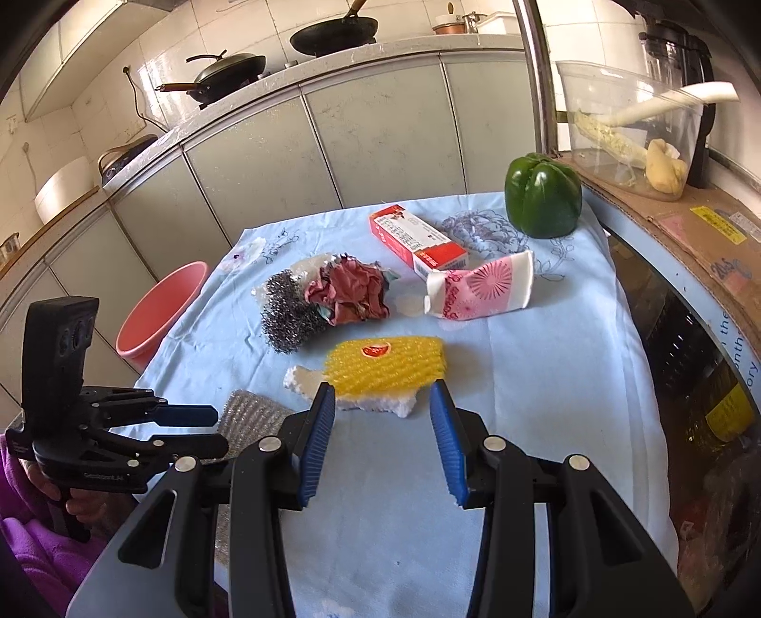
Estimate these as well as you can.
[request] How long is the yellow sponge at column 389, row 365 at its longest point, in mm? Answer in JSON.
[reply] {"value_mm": 82}
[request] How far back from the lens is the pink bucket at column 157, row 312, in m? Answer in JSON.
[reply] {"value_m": 0.46}
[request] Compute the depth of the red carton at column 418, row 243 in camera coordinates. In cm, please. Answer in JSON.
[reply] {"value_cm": 28}
